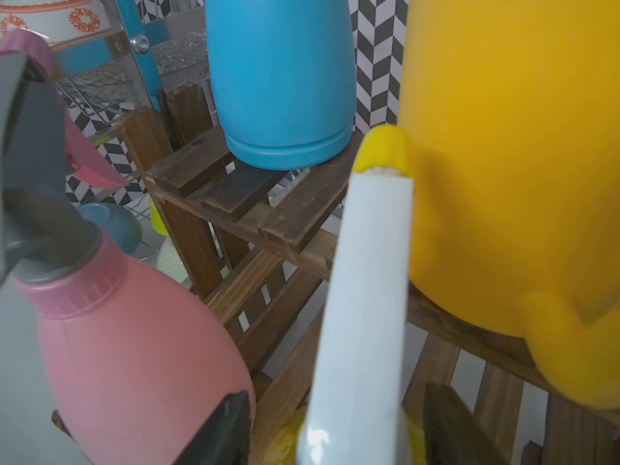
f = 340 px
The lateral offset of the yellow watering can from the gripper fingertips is 53 millimeters right.
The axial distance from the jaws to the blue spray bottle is 110 millimeters.
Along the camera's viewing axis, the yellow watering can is 79 millimeters out.
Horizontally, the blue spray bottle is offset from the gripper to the left.
